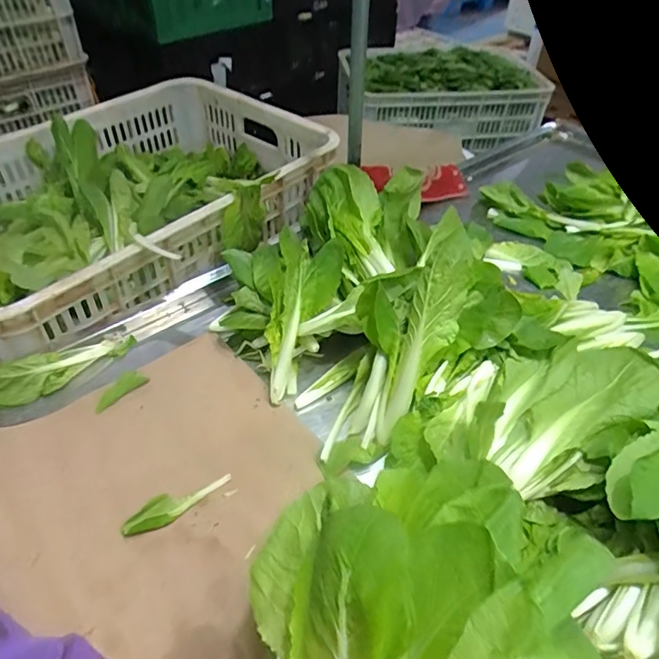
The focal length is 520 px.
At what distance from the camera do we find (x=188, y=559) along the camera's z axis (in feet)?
1.406

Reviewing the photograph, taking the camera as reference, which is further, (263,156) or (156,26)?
(156,26)

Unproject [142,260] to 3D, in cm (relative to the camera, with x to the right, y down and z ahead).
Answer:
(-23.1, -8.5, 64.3)

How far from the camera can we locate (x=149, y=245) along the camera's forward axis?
25.28 inches

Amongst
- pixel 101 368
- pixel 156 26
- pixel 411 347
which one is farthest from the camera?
pixel 156 26

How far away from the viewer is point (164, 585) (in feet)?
1.347

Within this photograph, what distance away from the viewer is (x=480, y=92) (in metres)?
1.456

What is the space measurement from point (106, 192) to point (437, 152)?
0.840m

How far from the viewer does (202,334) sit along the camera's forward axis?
0.605 m

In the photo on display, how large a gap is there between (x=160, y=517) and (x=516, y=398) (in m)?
0.341

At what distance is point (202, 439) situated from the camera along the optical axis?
50.6 cm

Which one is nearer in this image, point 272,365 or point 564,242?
point 272,365

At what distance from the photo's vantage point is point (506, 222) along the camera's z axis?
2.520ft

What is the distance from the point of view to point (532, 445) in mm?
454

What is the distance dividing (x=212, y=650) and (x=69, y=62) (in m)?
1.179

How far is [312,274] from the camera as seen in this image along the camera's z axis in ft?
1.856

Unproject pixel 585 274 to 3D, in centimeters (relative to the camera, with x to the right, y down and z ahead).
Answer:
(33.9, -7.4, 69.1)

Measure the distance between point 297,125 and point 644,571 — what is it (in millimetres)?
764

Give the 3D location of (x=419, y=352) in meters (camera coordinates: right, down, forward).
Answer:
(0.086, 0.022, 0.495)

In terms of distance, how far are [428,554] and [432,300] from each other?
272 millimetres

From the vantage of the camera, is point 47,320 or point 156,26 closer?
point 47,320

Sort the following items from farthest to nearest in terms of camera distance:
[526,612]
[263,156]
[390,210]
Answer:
[263,156] > [390,210] > [526,612]

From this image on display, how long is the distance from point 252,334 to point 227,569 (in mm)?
237
